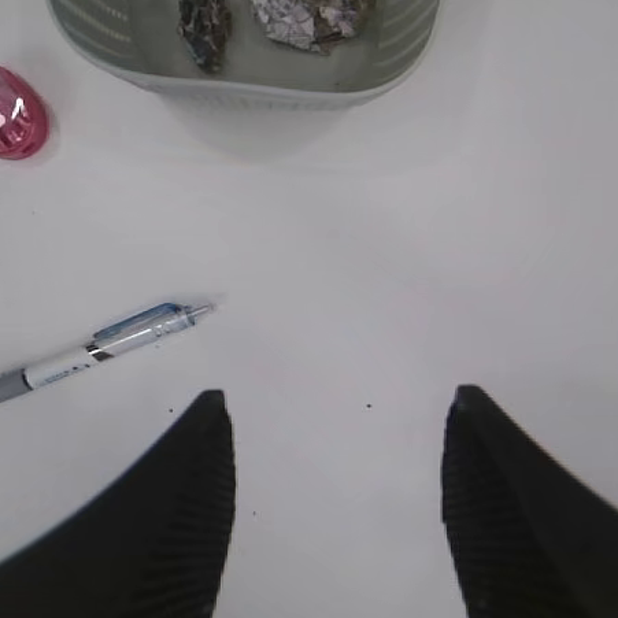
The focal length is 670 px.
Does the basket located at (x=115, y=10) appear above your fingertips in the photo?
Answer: Yes.
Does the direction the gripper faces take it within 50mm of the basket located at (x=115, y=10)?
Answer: No.
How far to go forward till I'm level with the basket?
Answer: 243mm.
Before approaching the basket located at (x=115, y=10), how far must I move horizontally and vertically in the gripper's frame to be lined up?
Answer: Left 99mm, then up 51mm.
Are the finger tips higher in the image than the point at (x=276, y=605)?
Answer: Yes.
